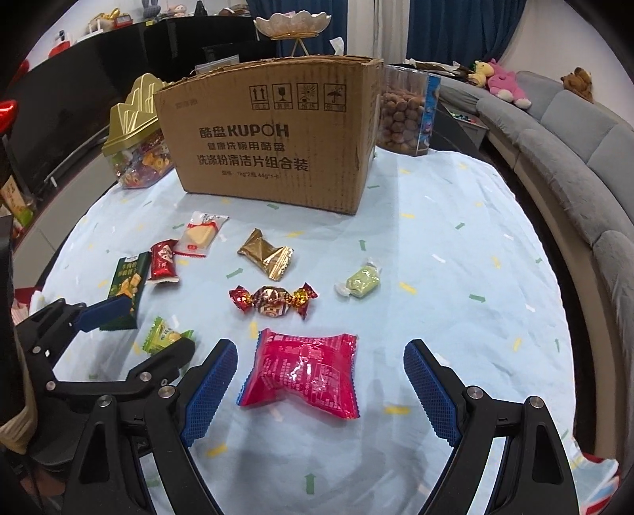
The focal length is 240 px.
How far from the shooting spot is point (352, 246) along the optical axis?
218 mm

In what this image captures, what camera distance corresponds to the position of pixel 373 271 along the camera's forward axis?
0.191m

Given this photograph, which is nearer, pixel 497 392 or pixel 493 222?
pixel 497 392

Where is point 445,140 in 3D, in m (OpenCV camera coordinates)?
(0.260, -0.276, 0.408)

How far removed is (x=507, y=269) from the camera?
0.647 ft

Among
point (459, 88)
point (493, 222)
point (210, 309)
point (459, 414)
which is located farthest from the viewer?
point (459, 88)

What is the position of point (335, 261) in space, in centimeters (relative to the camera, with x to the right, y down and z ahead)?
(1.2, -1.0, 20.9)

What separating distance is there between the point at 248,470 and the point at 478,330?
19.4 centimetres

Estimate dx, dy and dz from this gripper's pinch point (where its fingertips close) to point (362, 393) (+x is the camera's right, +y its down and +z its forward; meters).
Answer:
(0.026, 0.041, 0.013)

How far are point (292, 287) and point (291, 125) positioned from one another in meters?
0.137

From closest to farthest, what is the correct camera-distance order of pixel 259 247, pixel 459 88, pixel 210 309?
pixel 210 309 < pixel 259 247 < pixel 459 88

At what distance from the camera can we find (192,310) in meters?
0.182

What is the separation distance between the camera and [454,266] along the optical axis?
0.201 meters

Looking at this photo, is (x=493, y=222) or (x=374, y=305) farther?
(x=493, y=222)

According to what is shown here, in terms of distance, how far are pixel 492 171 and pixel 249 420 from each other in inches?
18.89

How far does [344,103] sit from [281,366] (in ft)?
0.606

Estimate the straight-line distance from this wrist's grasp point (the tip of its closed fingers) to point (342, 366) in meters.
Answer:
0.023

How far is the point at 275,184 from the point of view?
237 millimetres

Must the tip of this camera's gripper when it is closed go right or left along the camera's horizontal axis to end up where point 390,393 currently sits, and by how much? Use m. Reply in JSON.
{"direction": "right", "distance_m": 0.044}

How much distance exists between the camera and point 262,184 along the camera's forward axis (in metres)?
0.243

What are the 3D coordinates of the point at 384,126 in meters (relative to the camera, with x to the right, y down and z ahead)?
(0.098, -0.224, 0.317)

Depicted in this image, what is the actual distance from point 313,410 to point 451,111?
1.955 meters

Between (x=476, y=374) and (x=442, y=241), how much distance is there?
0.133 m

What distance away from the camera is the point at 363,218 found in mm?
242

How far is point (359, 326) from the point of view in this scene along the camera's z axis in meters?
0.172

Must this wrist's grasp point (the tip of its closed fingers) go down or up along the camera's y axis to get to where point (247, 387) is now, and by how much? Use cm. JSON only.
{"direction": "down", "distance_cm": 3.5}

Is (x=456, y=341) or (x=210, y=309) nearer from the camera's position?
(x=456, y=341)
